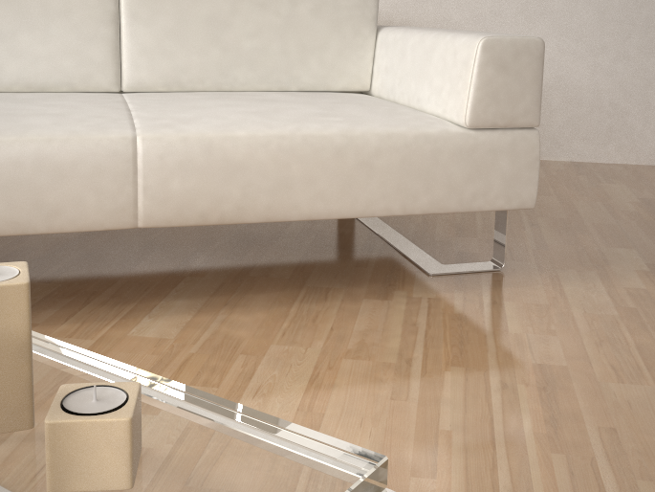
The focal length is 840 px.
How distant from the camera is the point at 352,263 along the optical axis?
2.11m

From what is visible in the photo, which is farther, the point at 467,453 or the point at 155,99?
the point at 155,99

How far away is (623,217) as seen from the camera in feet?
8.62

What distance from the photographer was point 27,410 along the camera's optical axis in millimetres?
771

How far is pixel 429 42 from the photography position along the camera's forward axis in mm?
1980

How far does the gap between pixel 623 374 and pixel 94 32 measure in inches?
58.5

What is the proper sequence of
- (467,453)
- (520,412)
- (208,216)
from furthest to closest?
(208,216), (520,412), (467,453)

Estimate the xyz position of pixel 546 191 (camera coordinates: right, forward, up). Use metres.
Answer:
(0.78, 2.97, 0.19)

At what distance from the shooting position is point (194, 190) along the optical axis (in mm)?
1661

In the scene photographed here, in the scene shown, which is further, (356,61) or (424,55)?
(356,61)

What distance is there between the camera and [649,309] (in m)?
1.84

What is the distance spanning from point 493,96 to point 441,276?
470 mm

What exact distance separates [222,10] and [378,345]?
1067 mm

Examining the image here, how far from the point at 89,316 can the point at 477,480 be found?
2.94 feet

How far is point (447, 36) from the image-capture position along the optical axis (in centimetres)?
190

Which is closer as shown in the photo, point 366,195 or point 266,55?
point 366,195

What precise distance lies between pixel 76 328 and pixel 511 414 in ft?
2.76

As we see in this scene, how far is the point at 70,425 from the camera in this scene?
2.19 ft

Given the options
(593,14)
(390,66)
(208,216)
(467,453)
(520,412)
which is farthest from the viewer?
(593,14)

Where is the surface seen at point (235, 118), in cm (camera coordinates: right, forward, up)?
(-19, 174, 27)

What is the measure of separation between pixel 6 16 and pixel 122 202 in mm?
756

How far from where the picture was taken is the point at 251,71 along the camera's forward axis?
2.23 metres

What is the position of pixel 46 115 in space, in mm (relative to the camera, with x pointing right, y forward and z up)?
(-570, 1689, 265)
